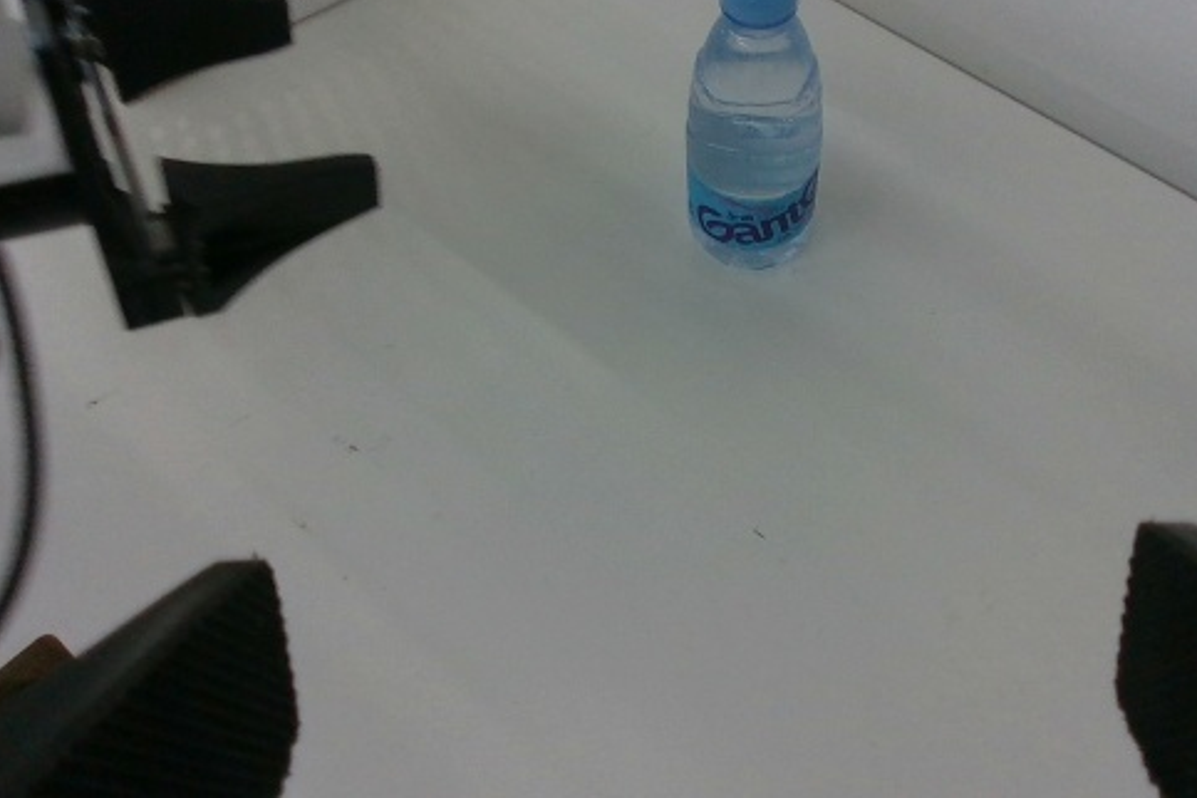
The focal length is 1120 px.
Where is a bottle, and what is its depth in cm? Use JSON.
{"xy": [754, 112], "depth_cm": 50.1}
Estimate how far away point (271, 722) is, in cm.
11.7
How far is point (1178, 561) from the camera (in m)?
0.11
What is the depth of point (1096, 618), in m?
0.48
